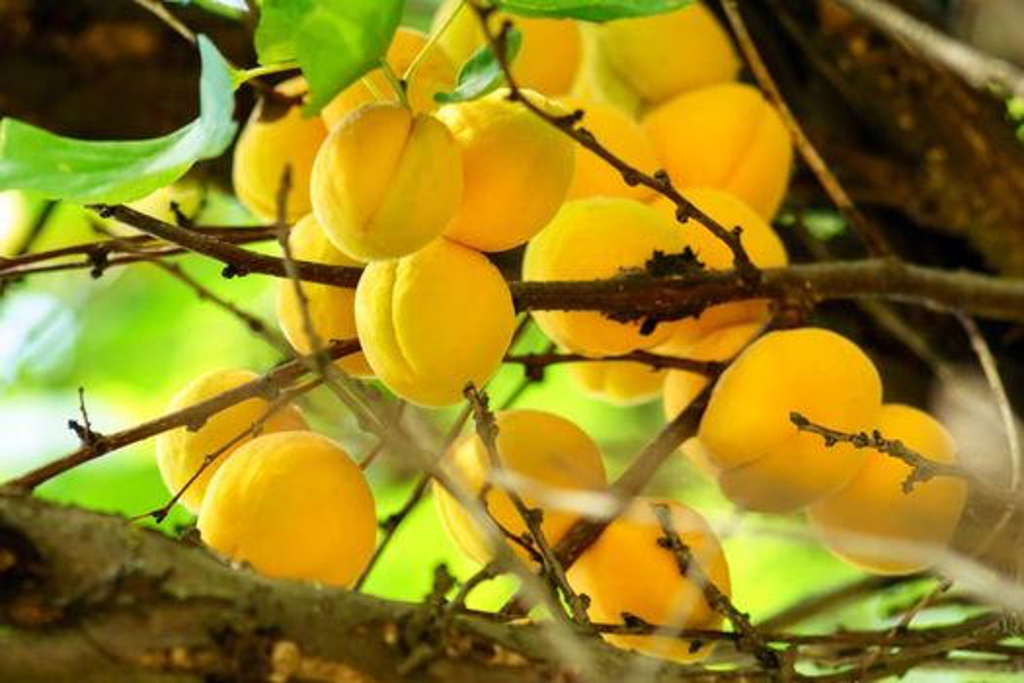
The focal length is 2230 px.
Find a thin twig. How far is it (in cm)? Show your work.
Position in the image: (523, 510)
Edge pixels: (467, 387), (584, 627)
Span in pixels = √((584 − 467)² + (627 − 387)²) = 267 px
Physical span ≈ 5.9 cm
Distance from the camera = focal length × physical span ÷ span in pixels = 2230 × 5.9 ÷ 267 = 49.3 cm
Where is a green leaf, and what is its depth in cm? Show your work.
Position in the image: (480, 73)
Edge pixels: (441, 102), (521, 36)
Span in pixels = √((521 − 441)² + (102 − 36)²) = 104 px
Physical span ≈ 2.3 cm
Distance from the camera = focal length × physical span ÷ span in pixels = 2230 × 2.3 ÷ 104 = 49.3 cm
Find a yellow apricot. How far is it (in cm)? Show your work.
Position in the image: (769, 428)
Edge pixels: (732, 500), (845, 338)
Span in pixels = √((845 − 732)² + (500 − 338)²) = 198 px
Physical span ≈ 5.1 cm
Distance from the camera = focal length × physical span ÷ span in pixels = 2230 × 5.1 ÷ 198 = 57.4 cm
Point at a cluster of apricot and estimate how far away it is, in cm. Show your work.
Position in the image: (824, 465)
Edge pixels: (722, 375), (948, 539)
Span in pixels = √((948 − 722)² + (539 − 375)²) = 279 px
Physical span ≈ 7.2 cm
Distance from the camera = focal length × physical span ÷ span in pixels = 2230 × 7.2 ÷ 279 = 57.5 cm
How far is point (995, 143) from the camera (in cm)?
71.5
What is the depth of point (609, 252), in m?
0.565
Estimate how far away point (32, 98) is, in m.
0.749
